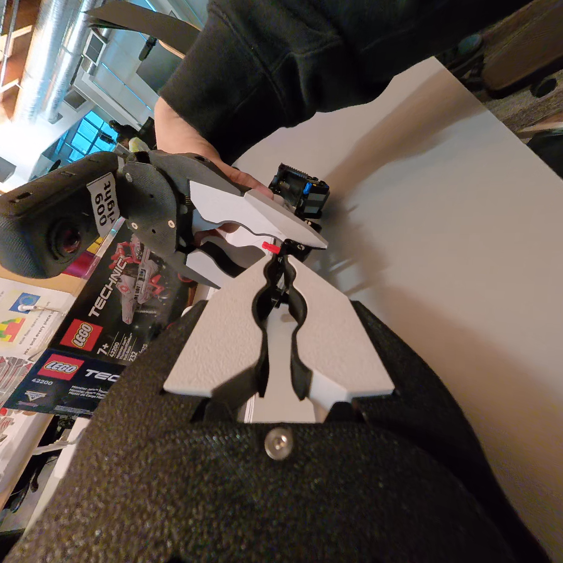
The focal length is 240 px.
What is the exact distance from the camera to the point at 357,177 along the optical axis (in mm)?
278

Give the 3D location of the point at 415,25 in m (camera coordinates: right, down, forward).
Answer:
(0.090, -0.172, 0.159)

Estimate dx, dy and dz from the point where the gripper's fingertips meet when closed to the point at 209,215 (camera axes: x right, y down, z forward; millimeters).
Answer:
(-52, -32, 16)

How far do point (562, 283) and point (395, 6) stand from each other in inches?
7.67

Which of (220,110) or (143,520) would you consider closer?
(143,520)

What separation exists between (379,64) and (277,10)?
0.083 meters

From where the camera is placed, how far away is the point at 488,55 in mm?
1265

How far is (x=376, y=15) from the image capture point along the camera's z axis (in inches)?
6.10

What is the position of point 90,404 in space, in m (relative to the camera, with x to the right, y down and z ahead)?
(-0.238, 0.153, 0.295)

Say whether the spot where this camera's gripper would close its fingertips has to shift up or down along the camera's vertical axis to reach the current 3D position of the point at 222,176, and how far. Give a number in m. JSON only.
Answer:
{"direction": "up", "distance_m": 0.053}

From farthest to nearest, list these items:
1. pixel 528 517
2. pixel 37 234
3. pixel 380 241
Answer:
1. pixel 380 241
2. pixel 37 234
3. pixel 528 517

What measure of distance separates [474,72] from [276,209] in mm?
1745

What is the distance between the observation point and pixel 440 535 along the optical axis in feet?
0.128

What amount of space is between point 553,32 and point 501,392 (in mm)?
366

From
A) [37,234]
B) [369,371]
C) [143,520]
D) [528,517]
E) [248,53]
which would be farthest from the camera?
[248,53]

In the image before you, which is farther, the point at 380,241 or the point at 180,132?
the point at 380,241

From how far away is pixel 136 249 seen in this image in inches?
13.89

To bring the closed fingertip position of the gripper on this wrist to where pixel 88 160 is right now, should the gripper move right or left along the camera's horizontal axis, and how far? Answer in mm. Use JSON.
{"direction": "left", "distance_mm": 138}

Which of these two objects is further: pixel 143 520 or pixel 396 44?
pixel 396 44

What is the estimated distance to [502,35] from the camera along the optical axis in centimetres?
126.8

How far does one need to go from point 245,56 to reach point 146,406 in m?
0.222

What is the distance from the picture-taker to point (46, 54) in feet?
13.050

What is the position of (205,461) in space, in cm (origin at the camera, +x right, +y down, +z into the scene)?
(-1.5, 3.6, 4.7)

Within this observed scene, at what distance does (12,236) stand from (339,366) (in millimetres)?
161

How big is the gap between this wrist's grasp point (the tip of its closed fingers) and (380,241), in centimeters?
11.1

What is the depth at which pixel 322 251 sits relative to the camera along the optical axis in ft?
0.839

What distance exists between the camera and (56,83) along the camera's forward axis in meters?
4.669
